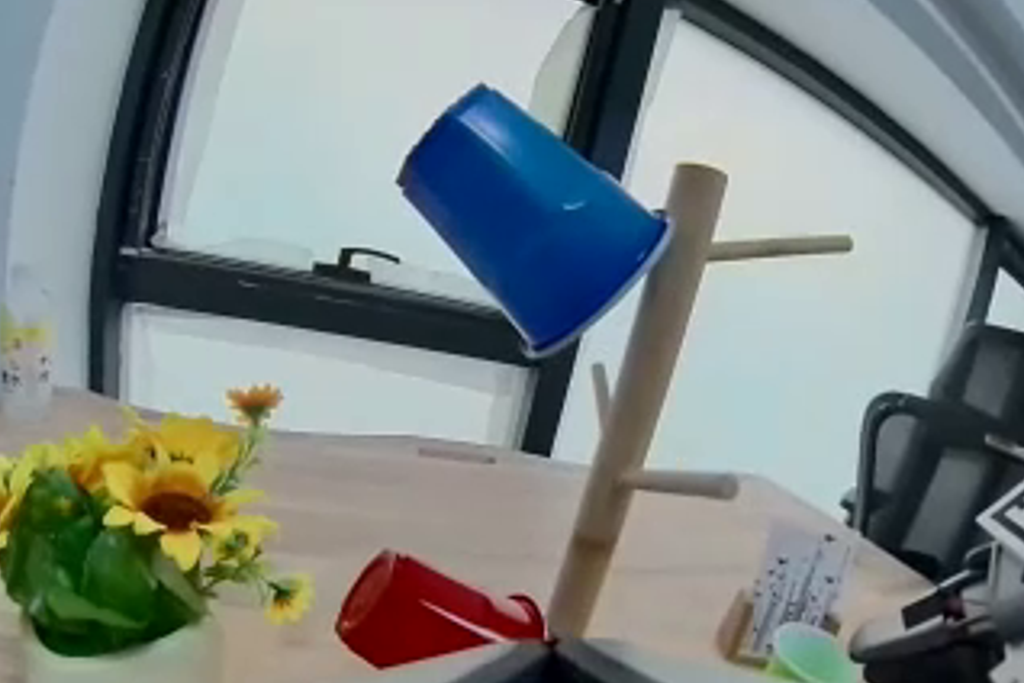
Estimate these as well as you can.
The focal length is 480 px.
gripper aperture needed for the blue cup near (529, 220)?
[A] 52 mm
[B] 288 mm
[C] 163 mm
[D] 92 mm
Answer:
A
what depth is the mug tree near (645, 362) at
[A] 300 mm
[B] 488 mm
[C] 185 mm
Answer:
C
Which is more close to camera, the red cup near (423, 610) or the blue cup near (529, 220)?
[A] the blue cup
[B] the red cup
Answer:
A
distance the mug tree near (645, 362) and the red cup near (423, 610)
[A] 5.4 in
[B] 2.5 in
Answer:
A
